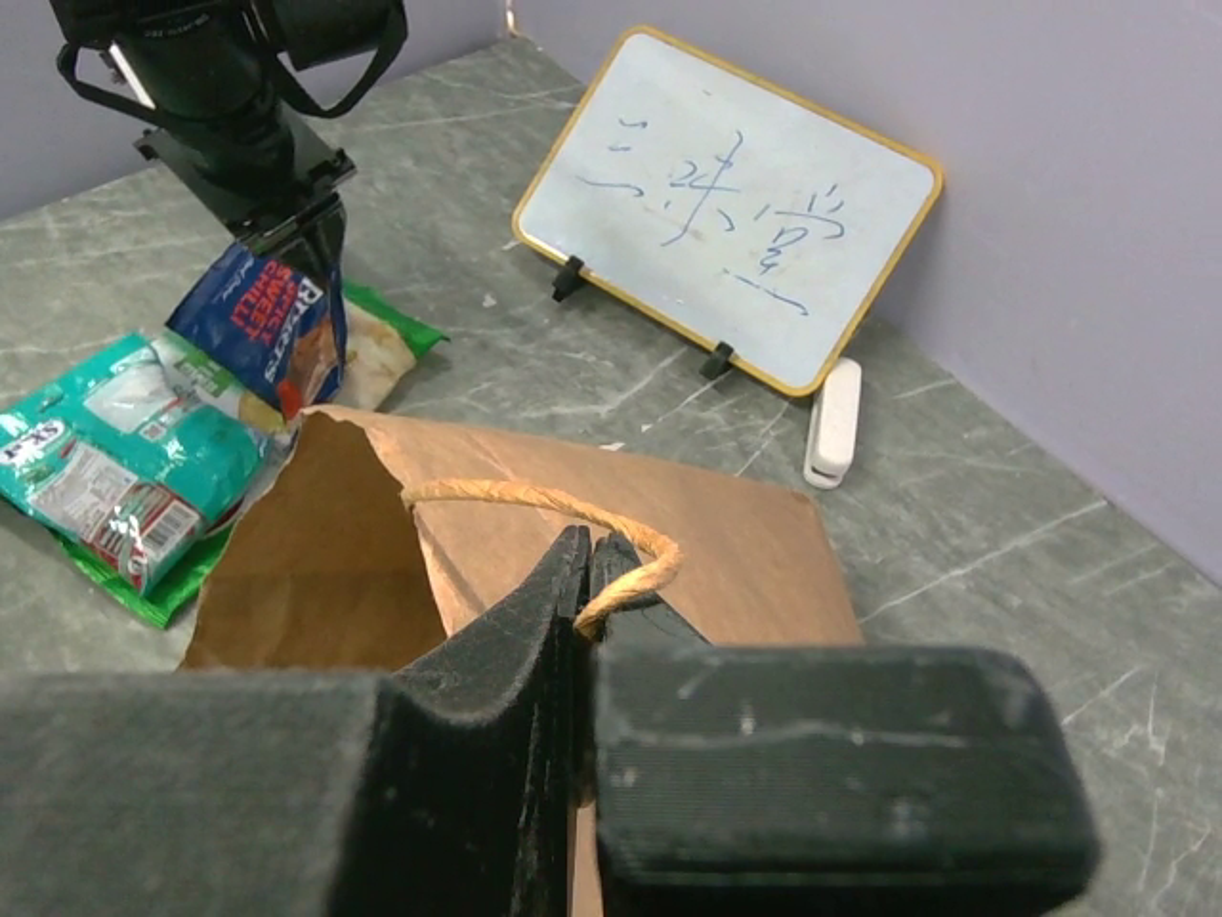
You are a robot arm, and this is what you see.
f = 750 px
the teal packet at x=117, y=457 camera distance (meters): 0.485
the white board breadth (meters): 0.208
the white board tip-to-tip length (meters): 0.295
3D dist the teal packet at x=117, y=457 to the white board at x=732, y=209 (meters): 0.479
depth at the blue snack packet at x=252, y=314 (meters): 0.516
